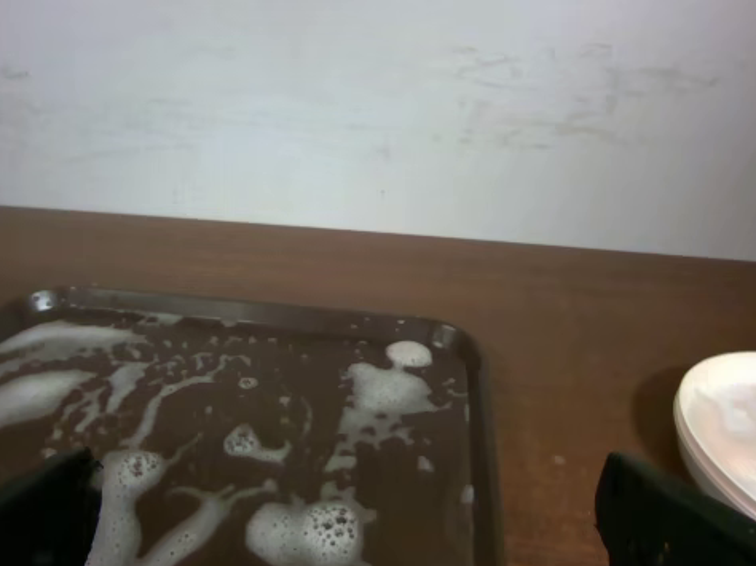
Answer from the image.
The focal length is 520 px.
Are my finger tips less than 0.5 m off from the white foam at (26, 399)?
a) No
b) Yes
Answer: b)
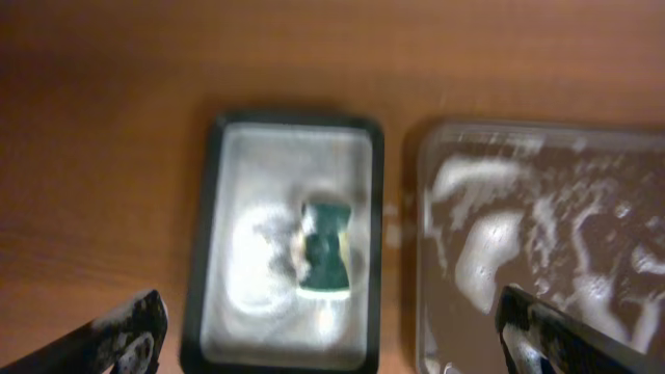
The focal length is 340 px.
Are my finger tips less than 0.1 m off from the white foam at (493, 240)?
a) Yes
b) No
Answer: b)
